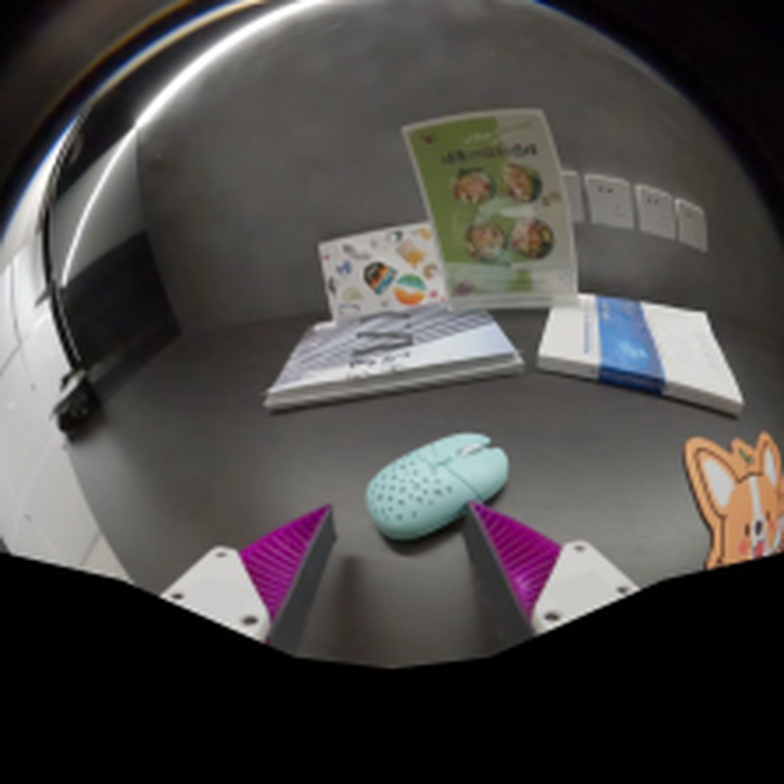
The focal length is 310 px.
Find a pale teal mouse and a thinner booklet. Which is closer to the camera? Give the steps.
Pale teal mouse: at (428, 488), depth ~ 18.4 cm
Thinner booklet: at (421, 348), depth ~ 38.1 cm
Comparison: 18.4 < 38.1
Closer: pale teal mouse
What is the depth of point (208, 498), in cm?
25.1
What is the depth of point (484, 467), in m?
0.20
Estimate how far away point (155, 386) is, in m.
0.55
